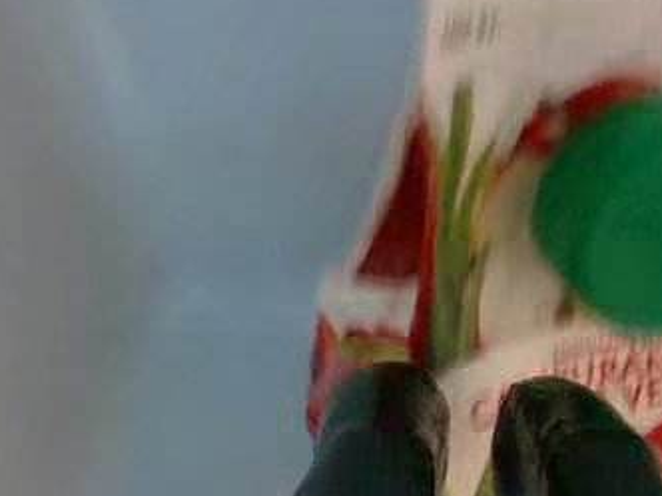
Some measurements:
- the surface at (475, 405)/the surface at (130, 108) farther from lens: the surface at (130, 108)
- the surface at (108, 467)/the surface at (501, 24) farther from lens: the surface at (108, 467)
- the surface at (483, 242)/the surface at (174, 154) farther from lens: the surface at (174, 154)
- the surface at (645, 182) z-depth: 10 centimeters
- line length the surface at (475, 405) to the surface at (645, 182): 4 centimeters
